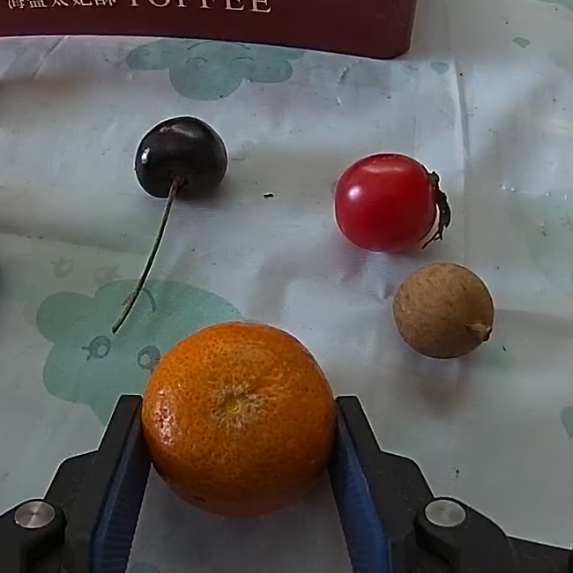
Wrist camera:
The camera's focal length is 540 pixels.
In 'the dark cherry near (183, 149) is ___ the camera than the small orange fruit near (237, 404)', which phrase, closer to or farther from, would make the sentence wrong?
Closer to

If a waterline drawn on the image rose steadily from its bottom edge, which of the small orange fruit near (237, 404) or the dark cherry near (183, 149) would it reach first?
The small orange fruit

